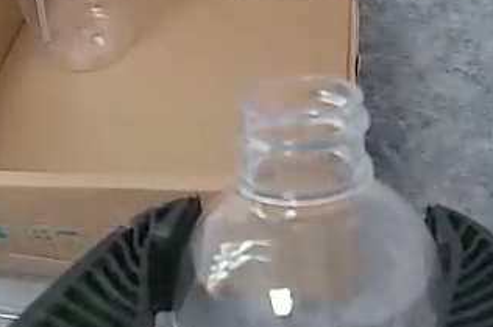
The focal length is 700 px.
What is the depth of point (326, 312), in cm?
10.8
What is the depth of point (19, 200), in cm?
20.3
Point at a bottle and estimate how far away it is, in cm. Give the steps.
Position in the image: (306, 316)
Edge pixels: (187, 263), (434, 263)
Size in pixels = 434 - 187 = 247 px
True size: about 4.0 cm
Depth = focal length * true size / size in pixels = 700 * 4.0 / 247 = 11.3 cm
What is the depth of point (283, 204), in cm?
11.4
